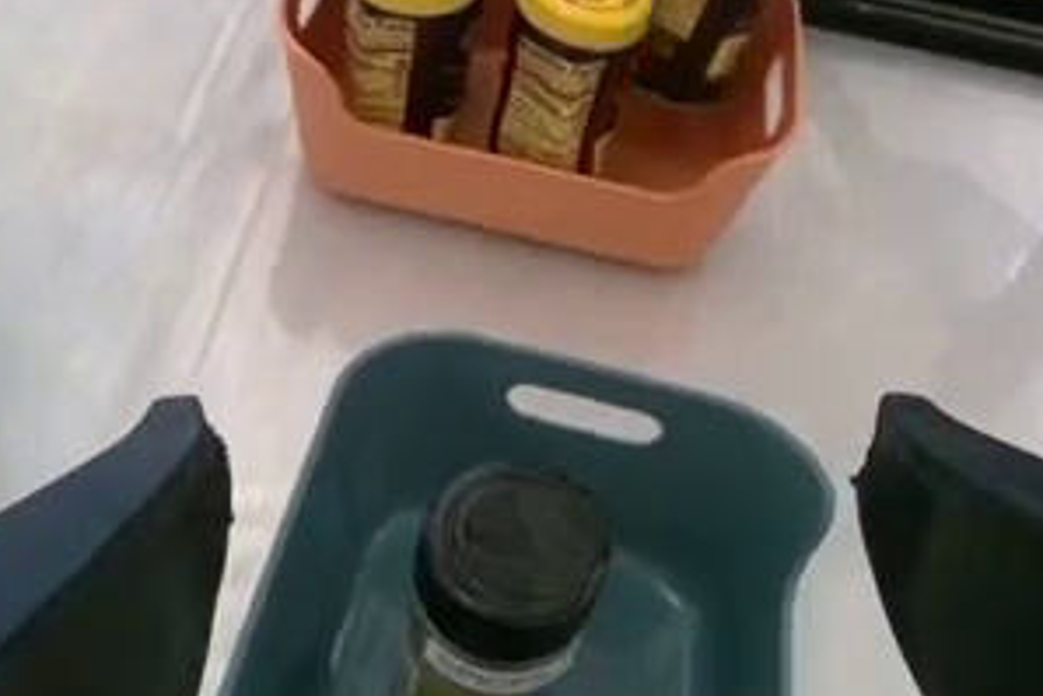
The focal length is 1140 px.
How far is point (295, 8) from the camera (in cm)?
44.6
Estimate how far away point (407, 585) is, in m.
0.359
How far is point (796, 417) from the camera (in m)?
0.434
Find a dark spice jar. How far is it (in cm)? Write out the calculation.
Position in the image: (516, 547)
Opposite edges: (414, 599), (577, 653)
Apparent size = √((577 − 414)² + (653 − 599)²) = 172 px
Real size ≈ 4.0 cm
Depth = focal length × real size ÷ apparent size = 1140 × 4.0 ÷ 172 = 26.5 cm
